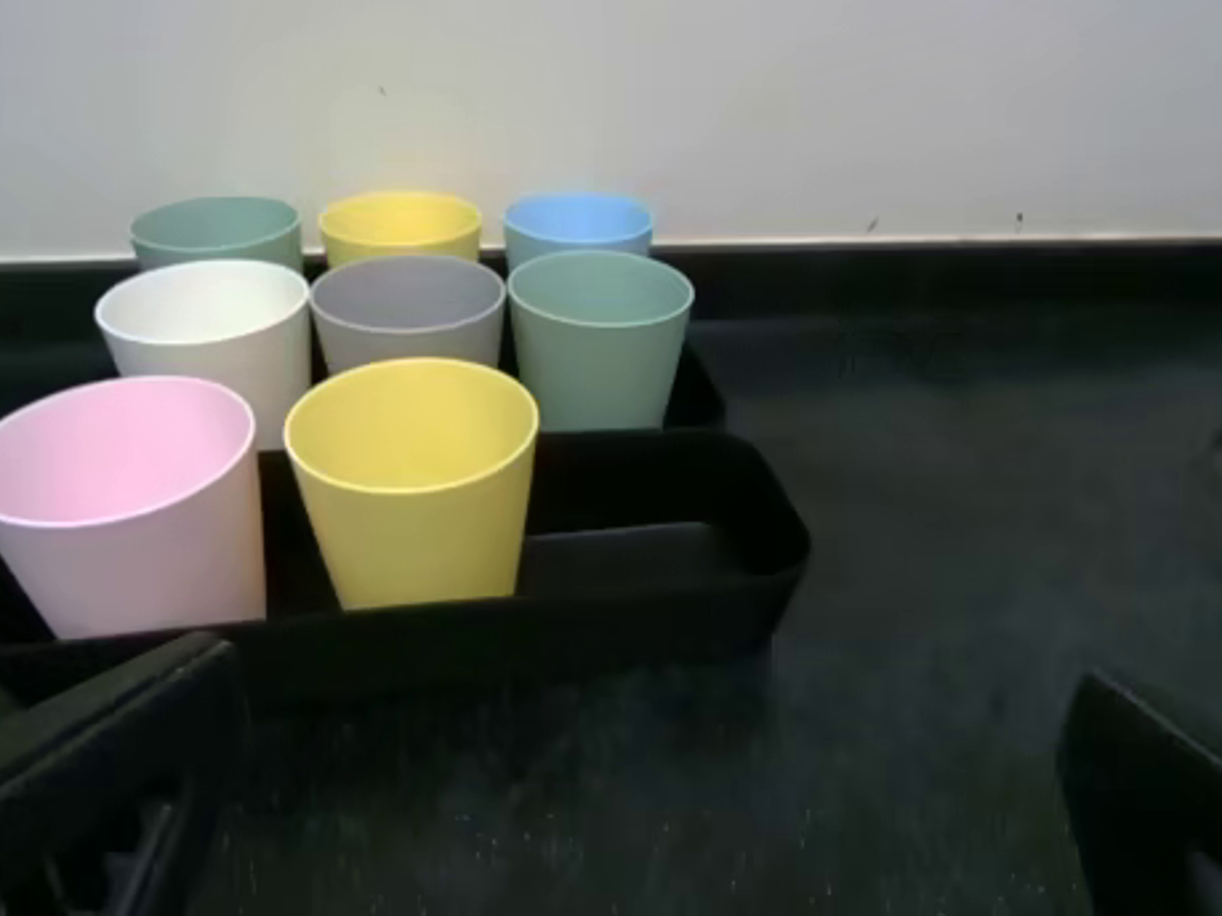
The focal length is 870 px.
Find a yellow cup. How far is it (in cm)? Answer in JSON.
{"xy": [408, 435], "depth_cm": 29.1}
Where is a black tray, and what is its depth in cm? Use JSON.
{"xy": [664, 557], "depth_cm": 33.6}
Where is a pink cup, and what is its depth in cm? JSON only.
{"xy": [107, 480], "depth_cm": 27.3}
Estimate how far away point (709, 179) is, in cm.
49.4
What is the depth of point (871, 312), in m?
0.55
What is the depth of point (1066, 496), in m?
0.40
